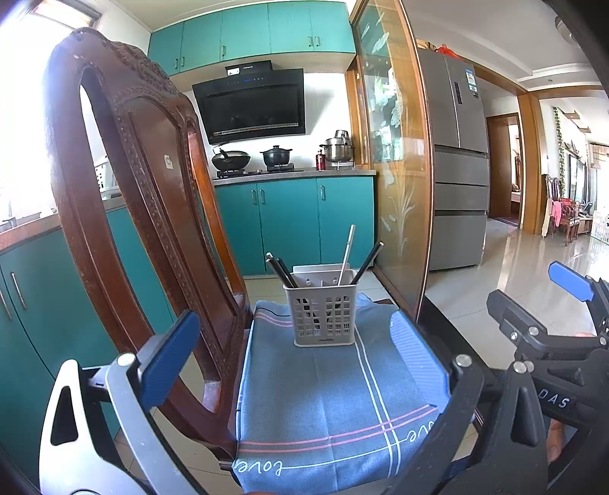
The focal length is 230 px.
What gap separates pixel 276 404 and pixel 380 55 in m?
1.735

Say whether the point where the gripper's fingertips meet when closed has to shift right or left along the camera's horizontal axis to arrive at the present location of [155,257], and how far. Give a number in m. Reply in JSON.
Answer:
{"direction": "left", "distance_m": 0.167}

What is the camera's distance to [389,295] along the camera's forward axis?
1415 mm

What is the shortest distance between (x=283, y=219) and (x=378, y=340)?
1.278m

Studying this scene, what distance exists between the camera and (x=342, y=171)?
1.557m

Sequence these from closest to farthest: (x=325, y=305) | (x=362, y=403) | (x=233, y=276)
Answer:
(x=362, y=403), (x=325, y=305), (x=233, y=276)

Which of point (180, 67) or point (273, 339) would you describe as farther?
point (180, 67)

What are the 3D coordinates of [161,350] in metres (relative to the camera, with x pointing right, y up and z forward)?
(-0.053, -0.041, 0.074)

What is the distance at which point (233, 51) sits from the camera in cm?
130.7

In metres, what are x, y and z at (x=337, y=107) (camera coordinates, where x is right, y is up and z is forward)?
(0.393, 1.278, 1.873)

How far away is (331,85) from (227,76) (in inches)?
38.11

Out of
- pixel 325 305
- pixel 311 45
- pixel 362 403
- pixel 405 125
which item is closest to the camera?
pixel 362 403

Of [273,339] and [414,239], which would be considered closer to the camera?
[273,339]

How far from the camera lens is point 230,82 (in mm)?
1442

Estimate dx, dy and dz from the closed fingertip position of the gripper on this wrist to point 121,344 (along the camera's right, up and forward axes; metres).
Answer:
(-0.141, -0.046, 0.008)

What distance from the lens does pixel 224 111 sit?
165.4 cm

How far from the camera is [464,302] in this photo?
3.882 feet

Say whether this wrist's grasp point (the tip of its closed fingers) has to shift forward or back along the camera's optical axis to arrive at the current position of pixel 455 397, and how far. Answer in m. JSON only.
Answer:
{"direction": "back", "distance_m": 0.082}

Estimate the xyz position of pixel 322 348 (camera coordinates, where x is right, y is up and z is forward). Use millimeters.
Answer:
(58, -220, 461)

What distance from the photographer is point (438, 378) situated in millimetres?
64

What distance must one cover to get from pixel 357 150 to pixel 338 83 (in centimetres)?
72.1

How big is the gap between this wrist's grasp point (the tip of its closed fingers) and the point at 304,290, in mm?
303

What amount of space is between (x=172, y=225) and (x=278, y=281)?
57.39 inches

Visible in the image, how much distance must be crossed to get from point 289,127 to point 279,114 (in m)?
0.156

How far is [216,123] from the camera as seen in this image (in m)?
1.733

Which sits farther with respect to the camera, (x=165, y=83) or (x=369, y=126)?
(x=369, y=126)

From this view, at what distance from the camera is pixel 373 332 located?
19.02 inches
